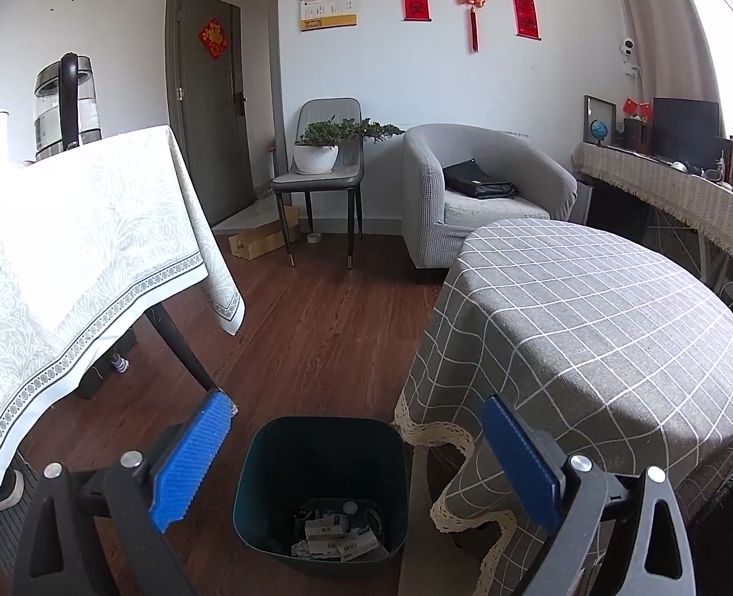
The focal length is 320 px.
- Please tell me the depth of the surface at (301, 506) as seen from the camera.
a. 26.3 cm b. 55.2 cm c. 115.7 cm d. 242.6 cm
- b. 55.2 cm
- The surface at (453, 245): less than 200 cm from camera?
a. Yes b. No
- a. Yes
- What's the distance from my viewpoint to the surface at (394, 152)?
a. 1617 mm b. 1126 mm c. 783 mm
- a. 1617 mm
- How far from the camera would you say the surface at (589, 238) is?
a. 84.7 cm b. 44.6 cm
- b. 44.6 cm
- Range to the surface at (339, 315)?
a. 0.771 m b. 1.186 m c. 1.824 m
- b. 1.186 m
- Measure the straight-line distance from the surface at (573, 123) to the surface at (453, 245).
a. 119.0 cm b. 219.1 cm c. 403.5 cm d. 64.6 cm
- a. 119.0 cm
